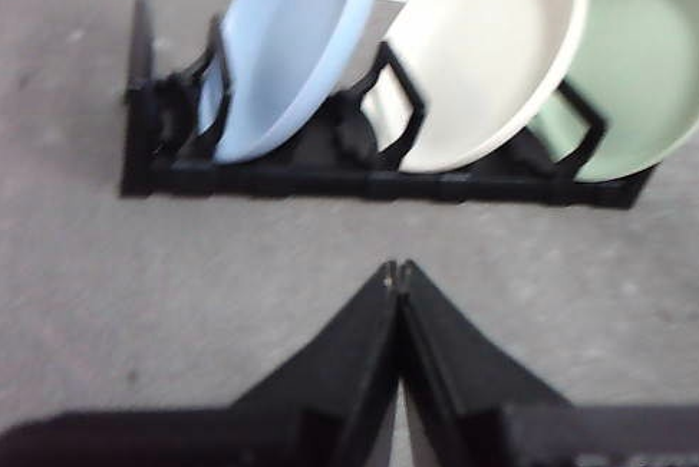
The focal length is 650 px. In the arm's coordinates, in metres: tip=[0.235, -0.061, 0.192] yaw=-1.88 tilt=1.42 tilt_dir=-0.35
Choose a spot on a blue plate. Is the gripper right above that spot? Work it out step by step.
Blue plate: pixel (296, 16)
Spot straight below the gripper: below the image
Error right in the image: about -0.054 m
Error up in the image: about 0.341 m
Image right, in the arm's axes = (cos(yaw), sin(yaw)) = (cos(-1.88), sin(-1.88)) = (-0.304, -0.953)
Image up, in the arm's axes = (-sin(yaw), cos(yaw)) = (0.953, -0.304)
Move = error right * image right + error up * image up = -0.054 * (-0.304, -0.953) + 0.341 * (0.953, -0.304) = (0.341, -0.052) m
New position = tip + move = (0.235, -0.061) + (0.341, -0.052) = (0.576, -0.113) m
Length of the move = sqrt(0.341^2 + (-0.052)^2) = 0.345 m
Lined up (within 0.02 m)? 0.345 >= 0.02, so no
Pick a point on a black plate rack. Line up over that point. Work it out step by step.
Black plate rack: pixel (332, 157)
Spot straight below the gripper: below the image
Error right in the image: about -0.005 m
Error up in the image: about 0.319 m
Image right, in the arm's axes = (cos(yaw), sin(yaw)) = (cos(-1.88), sin(-1.88)) = (-0.304, -0.953)
Image up, in the arm's axes = (-sin(yaw), cos(yaw)) = (0.953, -0.304)
Move = error right * image right + error up * image up = -0.005 * (-0.304, -0.953) + 0.319 * (0.953, -0.304) = (0.306, -0.092) m
New position = tip + move = (0.235, -0.061) + (0.306, -0.092) = (0.541, -0.153) m
Length of the move = sqrt(0.306^2 + (-0.092)^2) = 0.320 m
Lined up already (within 0.02 m)? 0.320 >= 0.02, so no
